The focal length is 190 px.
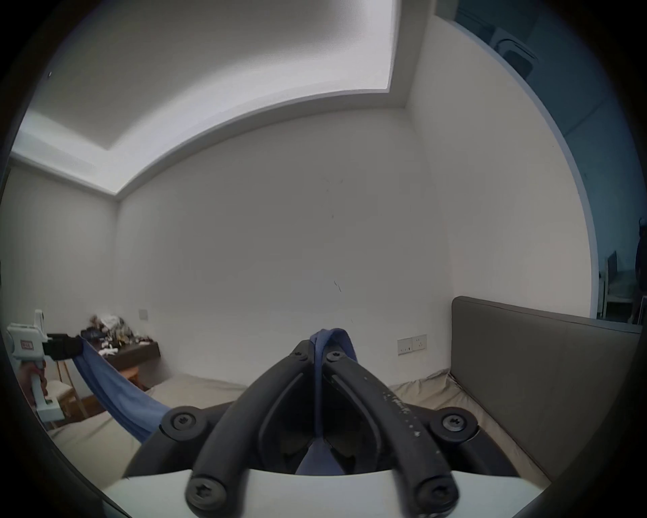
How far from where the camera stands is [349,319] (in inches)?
39.49

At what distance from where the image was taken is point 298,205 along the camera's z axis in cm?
108.6

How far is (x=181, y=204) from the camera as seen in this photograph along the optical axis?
47.76 inches

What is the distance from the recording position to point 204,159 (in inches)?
48.29

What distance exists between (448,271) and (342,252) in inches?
24.82

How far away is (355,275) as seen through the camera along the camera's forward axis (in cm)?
101.7

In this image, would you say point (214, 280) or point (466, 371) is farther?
point (214, 280)

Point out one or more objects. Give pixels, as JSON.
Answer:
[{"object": "grey headboard", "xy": [525, 367]}, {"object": "fabric", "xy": [319, 371]}]

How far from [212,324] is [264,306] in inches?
16.97

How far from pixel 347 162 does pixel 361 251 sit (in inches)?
21.80

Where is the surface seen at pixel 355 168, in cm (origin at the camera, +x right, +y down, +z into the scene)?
(18.9, -54.7, 106.3)

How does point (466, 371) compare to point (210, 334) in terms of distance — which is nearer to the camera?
point (466, 371)

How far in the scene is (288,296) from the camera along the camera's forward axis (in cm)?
105.1

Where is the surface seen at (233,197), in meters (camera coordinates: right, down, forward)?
(-0.607, -0.418, 1.149)

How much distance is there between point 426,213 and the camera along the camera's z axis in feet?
3.245

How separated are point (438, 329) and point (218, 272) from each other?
139.6 centimetres

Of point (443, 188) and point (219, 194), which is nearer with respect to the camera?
point (443, 188)

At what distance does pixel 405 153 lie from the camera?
3.379 feet
